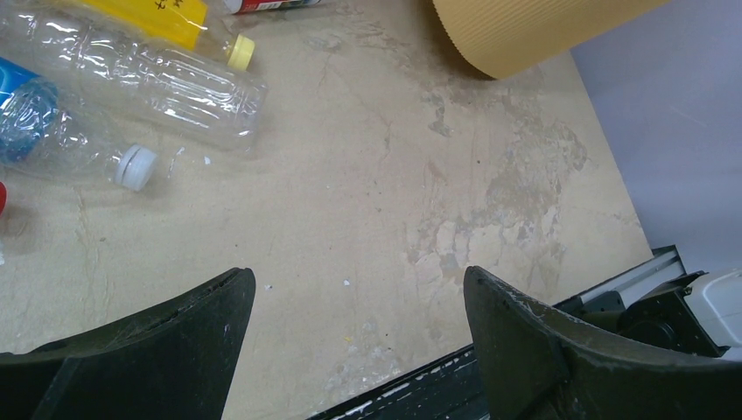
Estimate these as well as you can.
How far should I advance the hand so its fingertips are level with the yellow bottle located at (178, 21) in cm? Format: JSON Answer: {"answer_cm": 23.5}
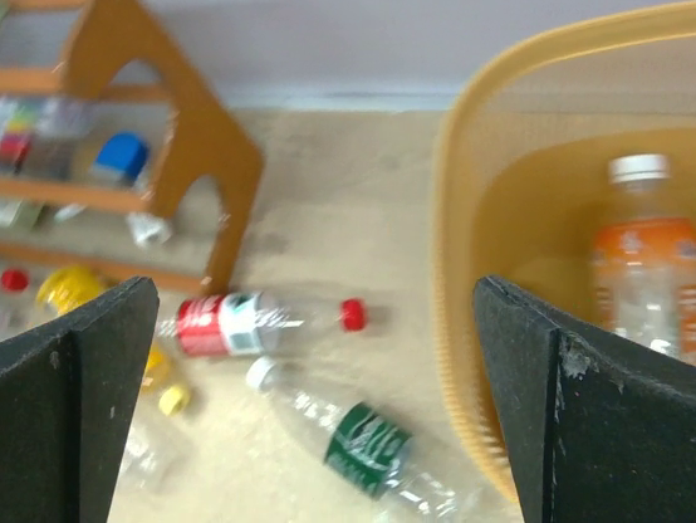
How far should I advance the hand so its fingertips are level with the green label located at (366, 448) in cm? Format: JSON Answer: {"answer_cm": 6.0}
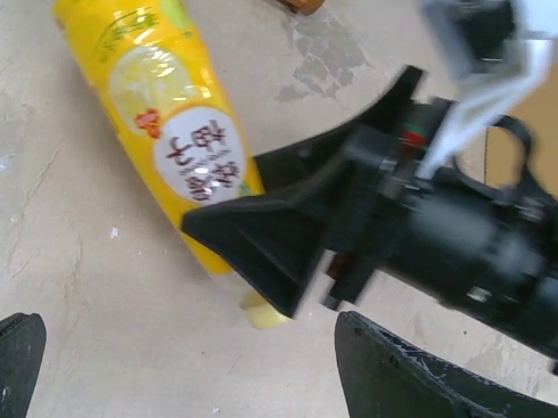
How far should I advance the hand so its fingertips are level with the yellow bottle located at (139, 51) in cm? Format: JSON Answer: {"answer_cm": 14.6}
